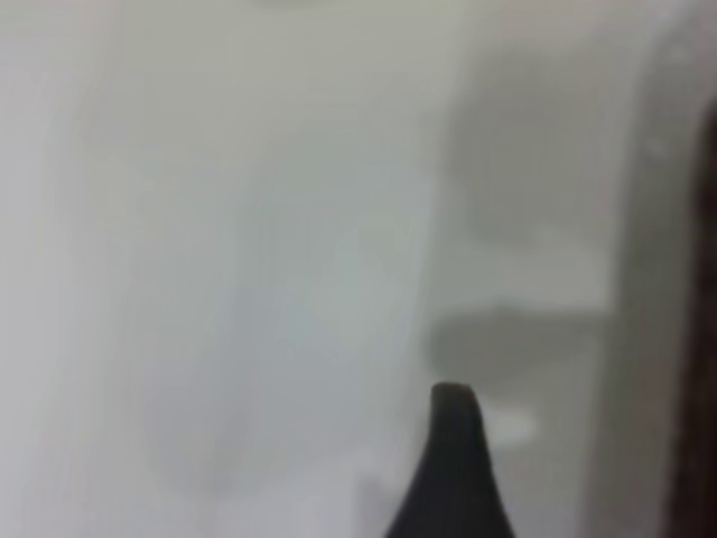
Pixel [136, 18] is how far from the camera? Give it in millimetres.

287 millimetres

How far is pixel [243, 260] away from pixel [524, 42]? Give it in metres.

0.129 metres

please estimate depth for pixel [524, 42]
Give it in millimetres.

244 millimetres

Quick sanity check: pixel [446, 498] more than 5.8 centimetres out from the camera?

Yes

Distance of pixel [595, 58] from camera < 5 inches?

No

